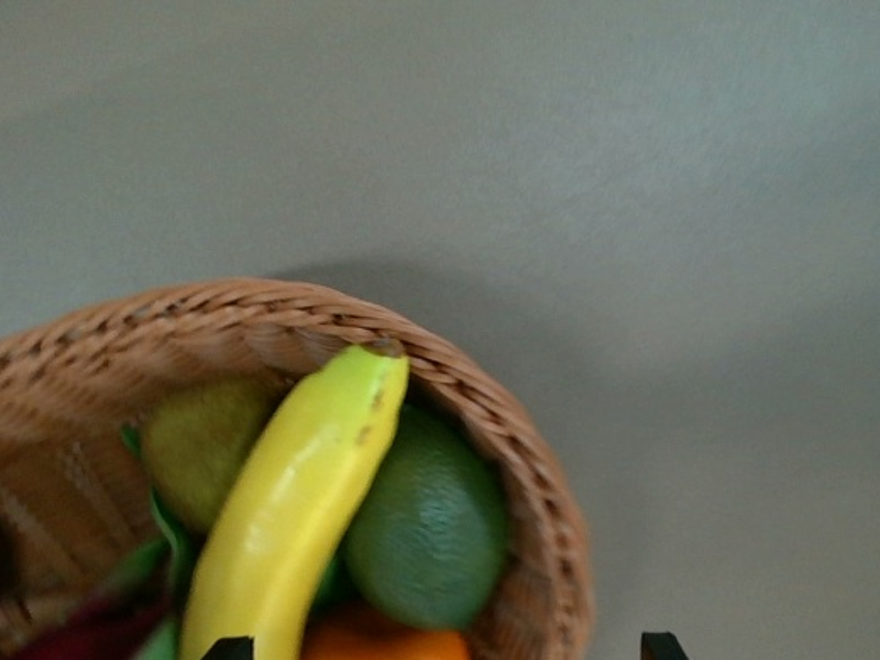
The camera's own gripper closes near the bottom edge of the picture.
Query: How much approach distance remains between the fingertips and the banana near (x=286, y=544)? Measure in inches. Just the number.
Result: 2.2
Query: What is the vertical displacement of the banana near (x=286, y=544) from the gripper axis in the end effector's frame? Measure in inches. Just the number. Count up as positive.
Result: +0.3
Query: Operator check: the banana near (x=286, y=544) left or right of TCP?
Result: left
